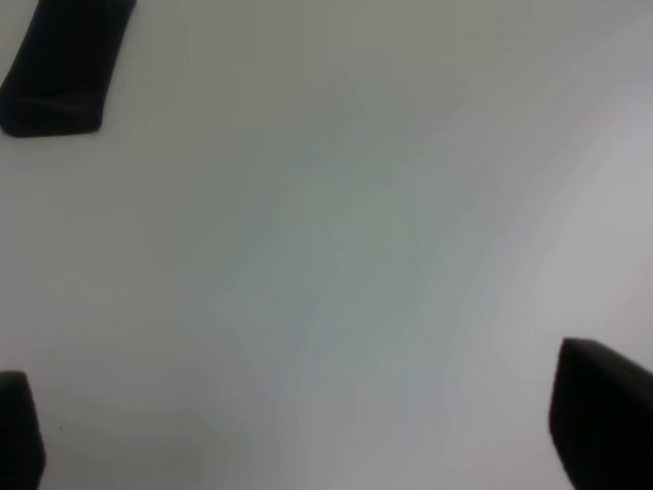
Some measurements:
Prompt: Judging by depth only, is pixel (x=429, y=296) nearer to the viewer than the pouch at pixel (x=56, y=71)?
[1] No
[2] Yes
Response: [2] Yes

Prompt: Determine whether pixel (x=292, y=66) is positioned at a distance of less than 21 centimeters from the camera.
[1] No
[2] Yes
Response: [1] No

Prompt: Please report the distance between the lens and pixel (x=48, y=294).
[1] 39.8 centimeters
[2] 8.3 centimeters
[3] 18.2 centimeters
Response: [1] 39.8 centimeters

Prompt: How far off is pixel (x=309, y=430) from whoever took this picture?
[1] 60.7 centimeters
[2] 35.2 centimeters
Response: [2] 35.2 centimeters

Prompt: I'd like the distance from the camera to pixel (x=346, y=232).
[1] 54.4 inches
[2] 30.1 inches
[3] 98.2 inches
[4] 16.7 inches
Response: [4] 16.7 inches

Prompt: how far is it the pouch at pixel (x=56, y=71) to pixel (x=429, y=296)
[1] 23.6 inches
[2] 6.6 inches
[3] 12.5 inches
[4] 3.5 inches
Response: [3] 12.5 inches

